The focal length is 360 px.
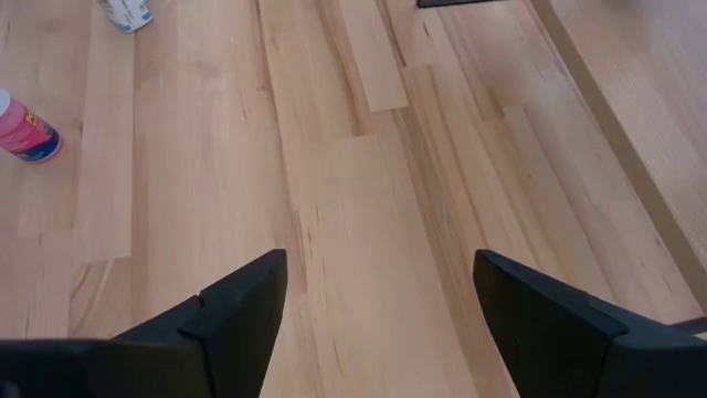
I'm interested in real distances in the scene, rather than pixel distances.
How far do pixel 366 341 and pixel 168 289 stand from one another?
164 millimetres

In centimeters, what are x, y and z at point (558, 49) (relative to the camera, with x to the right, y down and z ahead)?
(24.2, -17.6, 41.4)

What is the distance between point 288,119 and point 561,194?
0.898ft

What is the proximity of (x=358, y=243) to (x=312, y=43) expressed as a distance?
0.232 m

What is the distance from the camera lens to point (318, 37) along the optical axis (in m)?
0.400

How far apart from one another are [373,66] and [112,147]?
10.69 inches

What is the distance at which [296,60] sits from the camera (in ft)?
1.265

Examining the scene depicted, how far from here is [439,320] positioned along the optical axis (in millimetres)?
291

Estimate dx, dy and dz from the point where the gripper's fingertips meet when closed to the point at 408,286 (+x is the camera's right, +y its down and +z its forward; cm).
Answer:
(3.8, 5.3, 19.0)

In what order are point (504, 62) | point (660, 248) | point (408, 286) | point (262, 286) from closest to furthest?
point (262, 286)
point (408, 286)
point (660, 248)
point (504, 62)

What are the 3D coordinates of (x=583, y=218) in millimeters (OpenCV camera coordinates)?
(218, 16, 333)

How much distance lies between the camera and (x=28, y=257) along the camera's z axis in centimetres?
29.2

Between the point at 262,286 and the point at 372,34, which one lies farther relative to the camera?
the point at 372,34

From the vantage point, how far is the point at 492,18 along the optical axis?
0.427 metres

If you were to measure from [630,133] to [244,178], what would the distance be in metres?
0.397

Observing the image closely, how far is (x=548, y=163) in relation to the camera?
13.94 inches

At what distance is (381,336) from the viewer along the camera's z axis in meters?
0.283

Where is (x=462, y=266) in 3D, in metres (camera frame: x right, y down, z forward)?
(0.096, 0.057, 0.309)

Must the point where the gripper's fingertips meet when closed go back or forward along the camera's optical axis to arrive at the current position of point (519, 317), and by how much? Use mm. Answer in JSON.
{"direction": "back", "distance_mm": 26}

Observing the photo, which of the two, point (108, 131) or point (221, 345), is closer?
point (221, 345)

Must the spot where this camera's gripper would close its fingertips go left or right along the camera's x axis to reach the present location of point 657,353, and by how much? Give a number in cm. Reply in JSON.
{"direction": "right", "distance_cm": 3.3}

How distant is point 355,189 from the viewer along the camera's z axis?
0.331m

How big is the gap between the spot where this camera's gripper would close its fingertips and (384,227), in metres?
0.211

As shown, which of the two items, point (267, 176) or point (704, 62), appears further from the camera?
point (704, 62)

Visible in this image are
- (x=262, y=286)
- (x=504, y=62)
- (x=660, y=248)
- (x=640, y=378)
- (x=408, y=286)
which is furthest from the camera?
(x=504, y=62)

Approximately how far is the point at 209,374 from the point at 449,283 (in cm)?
26.8

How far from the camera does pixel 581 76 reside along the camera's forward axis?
399 mm
